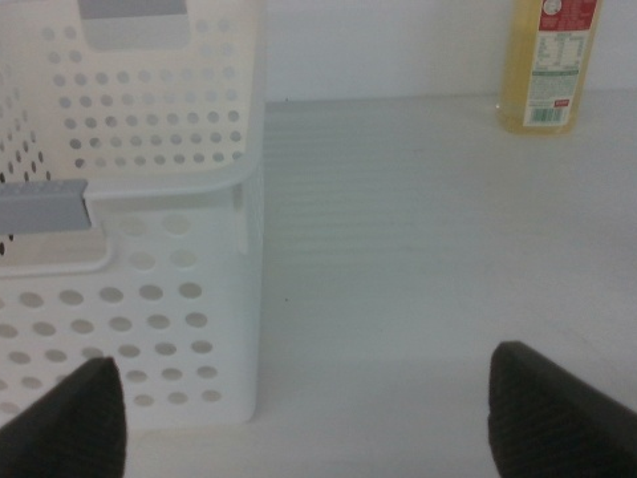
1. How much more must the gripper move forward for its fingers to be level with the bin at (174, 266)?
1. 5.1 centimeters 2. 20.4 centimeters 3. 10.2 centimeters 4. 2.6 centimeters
3
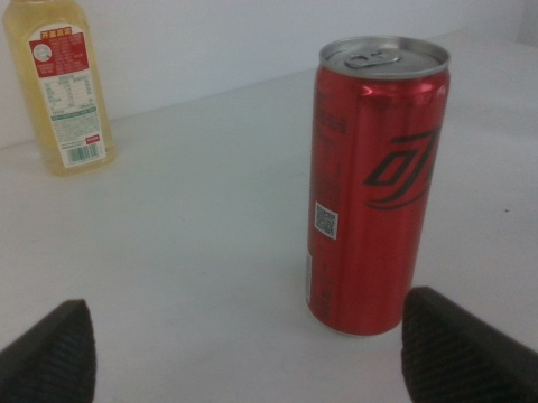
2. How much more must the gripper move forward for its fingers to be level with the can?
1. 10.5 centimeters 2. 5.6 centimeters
1
